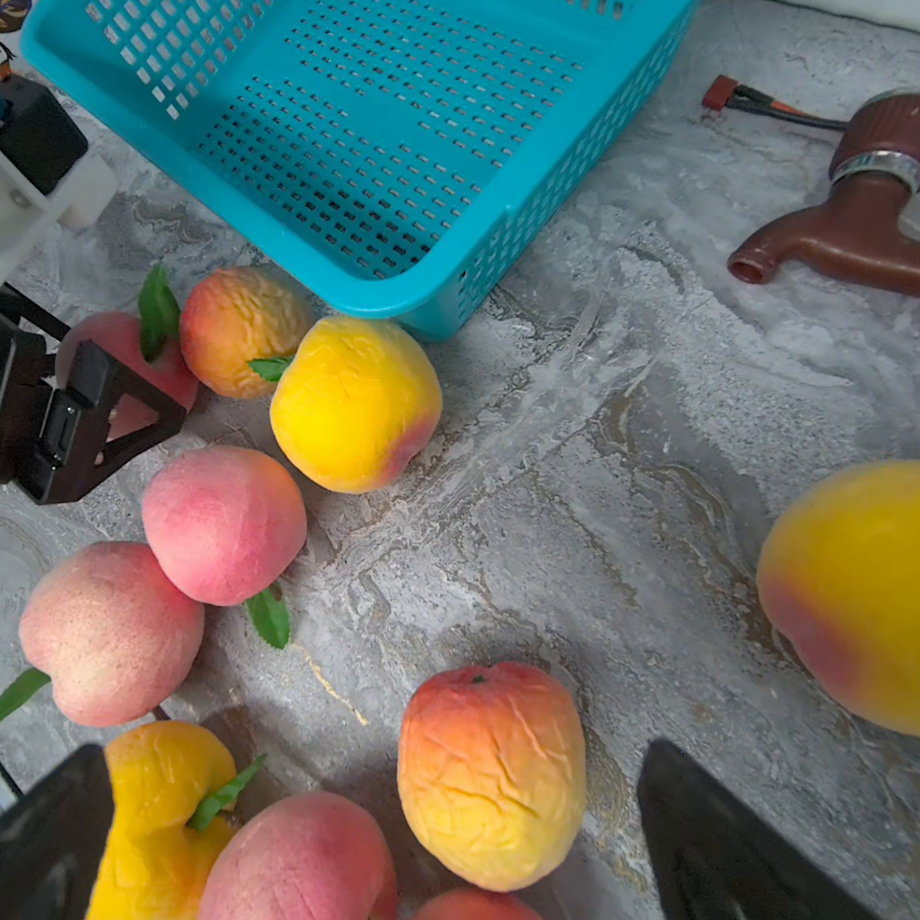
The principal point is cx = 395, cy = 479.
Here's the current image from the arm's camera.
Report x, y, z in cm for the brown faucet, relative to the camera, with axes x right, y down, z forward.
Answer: [19.9, -9.2, 22.9]
